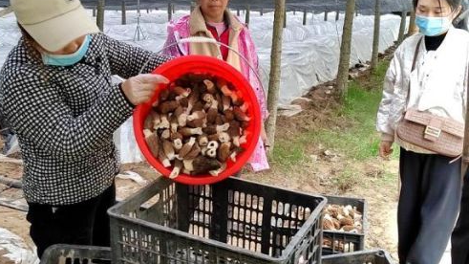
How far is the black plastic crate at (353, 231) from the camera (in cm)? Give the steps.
Opposite edges: (343, 196), (343, 253)
Actual span ≈ 33.1 cm
Apparent span = 253 - 196 = 57 px
Focal length ≈ 480 px
Depth = focal length · actual span / apparent span = 480 · 33.1 / 57 = 278.7 cm
